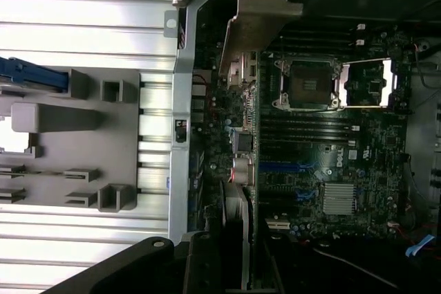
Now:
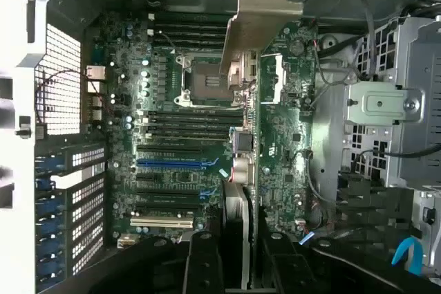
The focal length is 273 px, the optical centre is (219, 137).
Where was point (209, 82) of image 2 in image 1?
[307, 86]
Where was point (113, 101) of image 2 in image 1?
[214, 104]
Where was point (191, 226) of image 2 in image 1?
[286, 228]
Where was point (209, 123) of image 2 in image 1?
[306, 126]
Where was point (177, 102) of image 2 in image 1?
[275, 105]
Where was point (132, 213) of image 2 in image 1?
hidden
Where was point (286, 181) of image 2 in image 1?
[379, 184]
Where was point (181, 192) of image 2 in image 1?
[276, 194]
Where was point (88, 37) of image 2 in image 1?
hidden
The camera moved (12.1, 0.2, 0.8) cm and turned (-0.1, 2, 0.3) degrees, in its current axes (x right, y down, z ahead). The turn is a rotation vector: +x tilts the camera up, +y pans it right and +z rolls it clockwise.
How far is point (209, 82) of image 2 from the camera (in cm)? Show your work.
Same point in image 1: (307, 86)
Lens distortion: small
Without the rotation = (307, 86) rotated by (0.1, -2, -0.3) degrees = (296, 86)
Parallax in x = 296 − 209 = 87 px
Pixels from centre = 296 − 219 = 77 px
Depth = (focal length × move right − pixels from centre × move ahead) / parallax = (273 × 12.1 − 77 × 0.8) / 87 = (3303.3 − 61.6) / 87 = 3241.7 / 87 = 37.3 cm
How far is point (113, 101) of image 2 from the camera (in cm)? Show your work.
Same point in image 1: (214, 104)
Lens distortion: small
Without the rotation = (214, 104) rotated by (0.1, -2, -0.3) degrees = (204, 104)
Parallax in x = 204 − 113 = 91 px
Pixels from centre = 204 − 219 = -15 px
Depth = (focal length × move right − pixels from centre × move ahead) / parallax = (273 × 12.1 − (-15) × 0.8) / 91 = (3303.3 − (-12)) / 91 = 3315.3 / 91 = 36.4 cm
